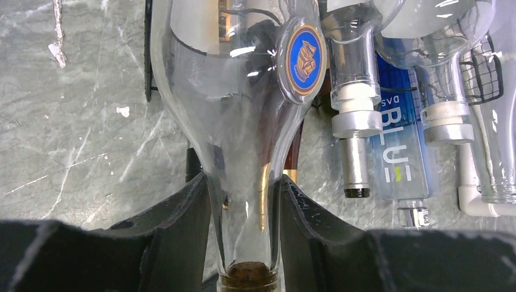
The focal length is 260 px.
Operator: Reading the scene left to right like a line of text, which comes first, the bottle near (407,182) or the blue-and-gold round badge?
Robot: the blue-and-gold round badge
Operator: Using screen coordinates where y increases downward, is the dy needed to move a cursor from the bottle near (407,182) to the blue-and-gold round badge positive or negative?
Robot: negative
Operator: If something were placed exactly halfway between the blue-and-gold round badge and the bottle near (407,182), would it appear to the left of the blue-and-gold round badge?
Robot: no
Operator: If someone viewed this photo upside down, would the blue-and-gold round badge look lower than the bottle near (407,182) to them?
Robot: yes
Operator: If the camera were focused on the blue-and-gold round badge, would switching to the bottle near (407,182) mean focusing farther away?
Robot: yes
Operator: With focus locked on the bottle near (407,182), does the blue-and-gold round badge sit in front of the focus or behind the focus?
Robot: in front of the focus
